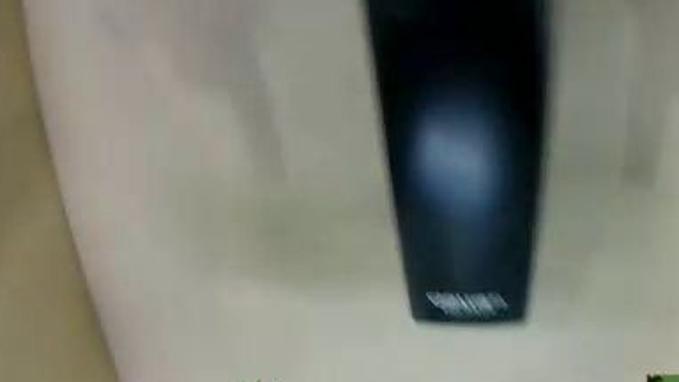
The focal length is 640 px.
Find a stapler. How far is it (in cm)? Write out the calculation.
Pixel: (455, 119)
Opposite edges: (372, 61), (547, 61)
Span in pixels = 547 - 372 = 175 px
True span: about 2.6 cm
Distance from the camera = focal length * true span / span in pixels = 640 * 2.6 / 175 = 9.5 cm
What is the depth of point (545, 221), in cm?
16.7
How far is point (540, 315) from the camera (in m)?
0.189
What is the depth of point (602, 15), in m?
0.130
